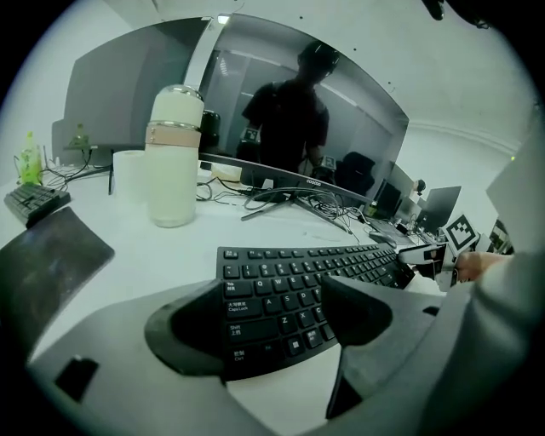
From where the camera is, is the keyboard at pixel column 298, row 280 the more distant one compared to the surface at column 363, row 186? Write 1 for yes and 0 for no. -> 0
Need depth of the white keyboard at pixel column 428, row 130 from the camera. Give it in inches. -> Not in frame.
